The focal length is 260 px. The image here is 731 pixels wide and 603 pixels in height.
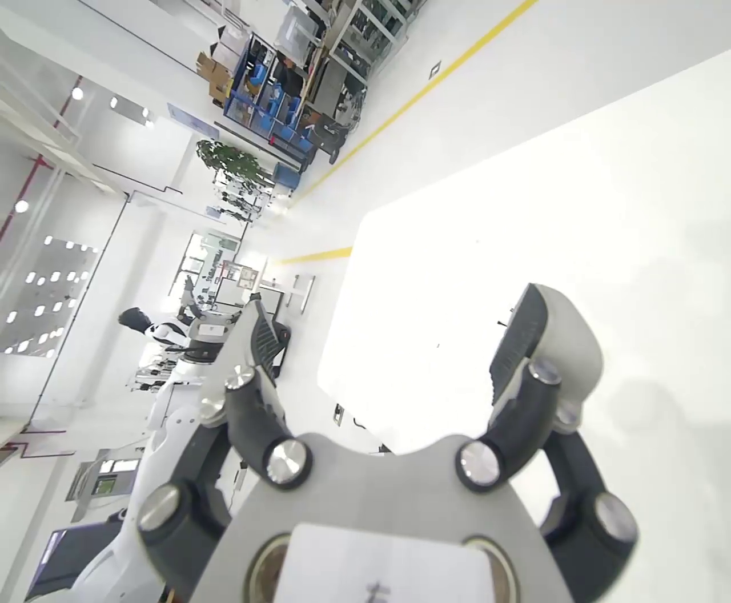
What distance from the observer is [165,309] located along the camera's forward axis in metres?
5.483

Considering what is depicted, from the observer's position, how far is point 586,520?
0.197ft

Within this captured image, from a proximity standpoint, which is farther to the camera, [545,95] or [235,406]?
[545,95]

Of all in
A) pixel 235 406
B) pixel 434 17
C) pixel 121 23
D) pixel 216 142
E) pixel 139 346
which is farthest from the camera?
pixel 139 346

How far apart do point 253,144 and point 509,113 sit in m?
4.645

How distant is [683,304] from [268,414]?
36.6cm

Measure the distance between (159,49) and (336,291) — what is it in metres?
4.551

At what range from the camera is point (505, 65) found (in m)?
1.586

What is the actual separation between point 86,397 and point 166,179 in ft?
15.012

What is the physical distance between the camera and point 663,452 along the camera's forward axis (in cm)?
23.0

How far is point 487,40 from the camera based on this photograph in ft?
5.873

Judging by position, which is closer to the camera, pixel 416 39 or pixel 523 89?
pixel 523 89

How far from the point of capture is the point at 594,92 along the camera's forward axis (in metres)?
1.108

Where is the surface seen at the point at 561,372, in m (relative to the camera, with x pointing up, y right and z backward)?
(-0.028, 0.054, -0.079)

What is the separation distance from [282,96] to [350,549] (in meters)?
5.510

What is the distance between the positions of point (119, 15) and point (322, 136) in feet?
9.989

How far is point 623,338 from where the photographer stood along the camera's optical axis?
0.274 metres

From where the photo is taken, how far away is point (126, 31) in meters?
3.433

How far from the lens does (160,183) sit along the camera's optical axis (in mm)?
5497

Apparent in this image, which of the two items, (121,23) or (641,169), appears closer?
(641,169)

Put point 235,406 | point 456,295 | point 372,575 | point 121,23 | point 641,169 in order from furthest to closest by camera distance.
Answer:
point 121,23 > point 456,295 > point 641,169 > point 235,406 > point 372,575

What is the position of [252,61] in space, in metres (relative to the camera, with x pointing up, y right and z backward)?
(3.534, -2.165, -4.094)

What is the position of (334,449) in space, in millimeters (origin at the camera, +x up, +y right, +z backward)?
(-40, -13, -61)
